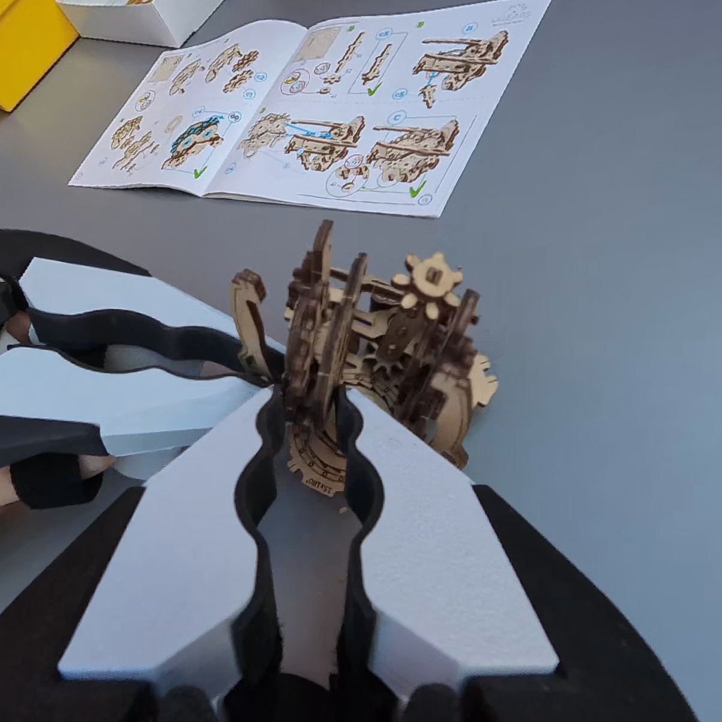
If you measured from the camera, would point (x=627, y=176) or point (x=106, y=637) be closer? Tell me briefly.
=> Should be point (x=106, y=637).
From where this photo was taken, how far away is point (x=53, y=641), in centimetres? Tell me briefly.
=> I'd say 5.8 centimeters.
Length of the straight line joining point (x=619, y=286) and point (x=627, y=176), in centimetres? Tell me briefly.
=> 5.0 centimeters
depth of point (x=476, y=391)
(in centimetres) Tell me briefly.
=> About 15.6 centimeters from the camera.
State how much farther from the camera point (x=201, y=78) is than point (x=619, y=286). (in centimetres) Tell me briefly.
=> It's 17.7 centimeters deeper.
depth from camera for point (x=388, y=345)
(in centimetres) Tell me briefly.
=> It's about 14.3 centimeters away.
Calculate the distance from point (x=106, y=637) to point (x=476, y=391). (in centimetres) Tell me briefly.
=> I get 12.3 centimeters.
